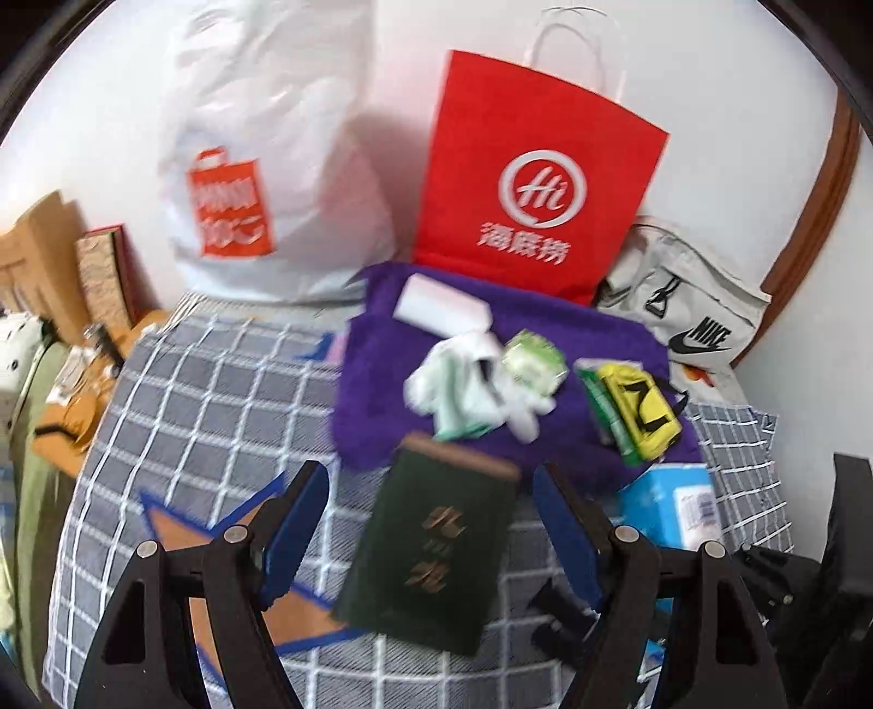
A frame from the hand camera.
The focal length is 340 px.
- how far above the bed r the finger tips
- The tips are 0.115 m up.
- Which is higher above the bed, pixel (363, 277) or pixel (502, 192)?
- Pixel (502, 192) is higher.
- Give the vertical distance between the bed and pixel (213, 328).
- Its height is 0.000 m.
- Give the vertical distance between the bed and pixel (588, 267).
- Its height is 0.082 m.
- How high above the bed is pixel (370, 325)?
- It's 0.037 m up.
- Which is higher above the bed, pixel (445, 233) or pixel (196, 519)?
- It's pixel (445, 233).
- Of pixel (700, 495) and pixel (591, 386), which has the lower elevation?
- Pixel (591, 386) is lower.
